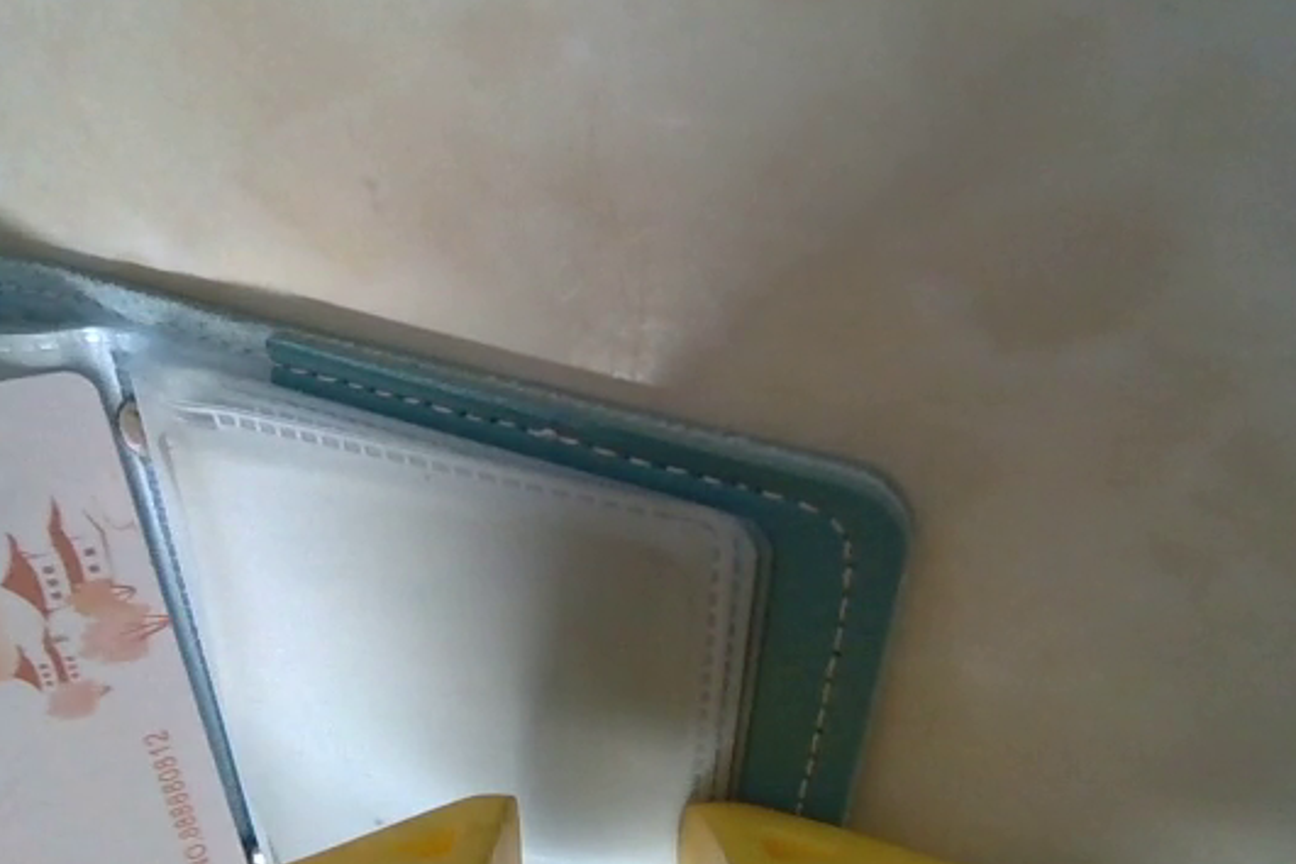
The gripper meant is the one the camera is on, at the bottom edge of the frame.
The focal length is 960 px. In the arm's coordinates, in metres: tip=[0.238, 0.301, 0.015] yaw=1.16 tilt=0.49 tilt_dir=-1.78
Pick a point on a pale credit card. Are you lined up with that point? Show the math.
Pale credit card: at (25, 801)
Spot straight below the gripper: (617, 834)
Gap right in the picture ≈ -0.065 m
Gap up in the picture ≈ -0.010 m (as if seen from straight overhead; perspective puts the point's pixel above the landing spot)
Picture right, in the arm's axes = (cos(yaw), sin(yaw)) = (cos(1.16), sin(1.16)) = (0.399, 0.917)
Picture up, in the arm's axes = (-sin(yaw), cos(yaw)) = (-0.917, 0.399)
Move = gap right × picture right + gap up × picture up = -0.065 × (0.399, 0.917) + (-0.010) × (-0.917, 0.399) = (-0.017, -0.064) m
Goal = tip + move = (0.238, 0.301) + (-0.017, -0.064) = (0.221, 0.237) m
Length of the move = √((-0.017)² + (-0.064)²) = 0.066 m
Lined up (within 0.02 m)? 0.066 ≥ 0.02, so no
